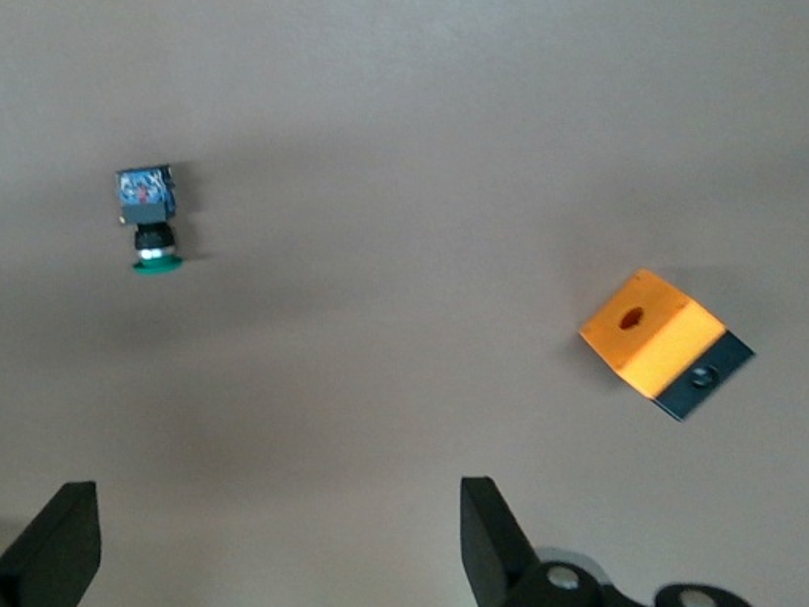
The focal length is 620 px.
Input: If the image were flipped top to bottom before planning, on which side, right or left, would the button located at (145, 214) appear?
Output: left
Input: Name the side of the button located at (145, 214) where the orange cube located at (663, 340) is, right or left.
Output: right
